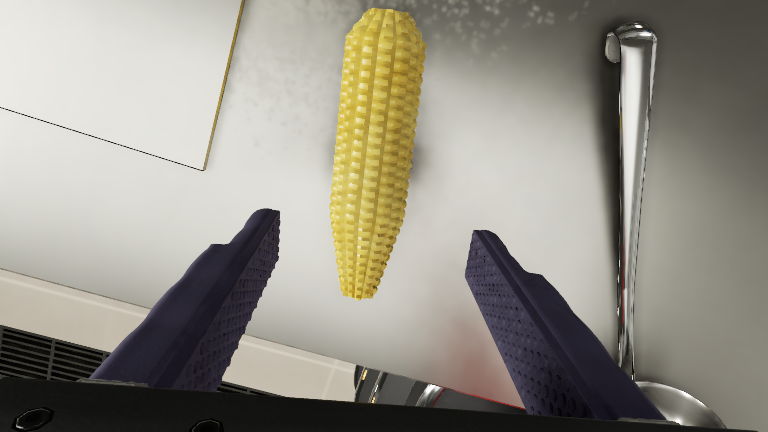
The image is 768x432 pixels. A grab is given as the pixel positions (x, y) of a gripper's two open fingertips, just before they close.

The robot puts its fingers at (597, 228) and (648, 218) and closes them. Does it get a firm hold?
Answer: Yes

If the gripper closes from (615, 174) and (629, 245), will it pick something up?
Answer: No

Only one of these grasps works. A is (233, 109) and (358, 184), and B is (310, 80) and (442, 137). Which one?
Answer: B

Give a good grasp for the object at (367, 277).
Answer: [[316, 156], [426, 168]]

